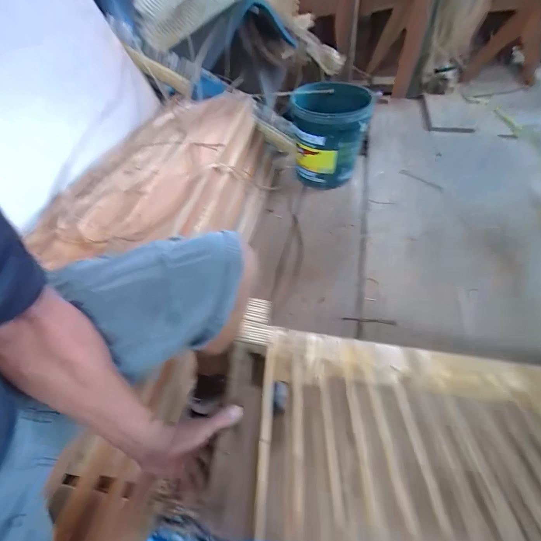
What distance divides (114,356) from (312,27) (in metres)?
1.557

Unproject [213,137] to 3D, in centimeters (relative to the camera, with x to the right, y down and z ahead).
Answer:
(-22.2, -51.8, 111.6)

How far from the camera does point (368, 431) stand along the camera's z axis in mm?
509

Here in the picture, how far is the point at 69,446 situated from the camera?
1.450ft

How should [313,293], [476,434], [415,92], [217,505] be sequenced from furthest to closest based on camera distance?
[415,92] → [313,293] → [476,434] → [217,505]

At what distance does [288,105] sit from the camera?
1179mm

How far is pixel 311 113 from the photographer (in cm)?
108.4

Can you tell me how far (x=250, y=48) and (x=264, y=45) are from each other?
0.256 feet

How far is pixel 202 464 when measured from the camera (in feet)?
1.359

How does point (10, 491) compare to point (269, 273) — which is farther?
point (269, 273)

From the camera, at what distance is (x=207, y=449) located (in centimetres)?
42.5

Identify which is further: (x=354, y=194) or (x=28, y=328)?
(x=354, y=194)

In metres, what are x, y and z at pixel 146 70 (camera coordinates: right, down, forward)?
(-0.435, -0.702, 1.011)

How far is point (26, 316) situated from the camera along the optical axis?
0.913ft

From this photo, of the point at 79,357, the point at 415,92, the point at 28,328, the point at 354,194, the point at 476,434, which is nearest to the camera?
the point at 28,328

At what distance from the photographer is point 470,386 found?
0.531 metres

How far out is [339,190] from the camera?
4.348 feet

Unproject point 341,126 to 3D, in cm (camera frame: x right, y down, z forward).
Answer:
(26.3, -53.1, 106.1)

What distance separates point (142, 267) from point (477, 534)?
1.992ft

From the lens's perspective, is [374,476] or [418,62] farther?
[418,62]

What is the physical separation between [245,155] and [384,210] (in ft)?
2.145

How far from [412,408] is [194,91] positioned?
46.68 inches

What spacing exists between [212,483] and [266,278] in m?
0.699
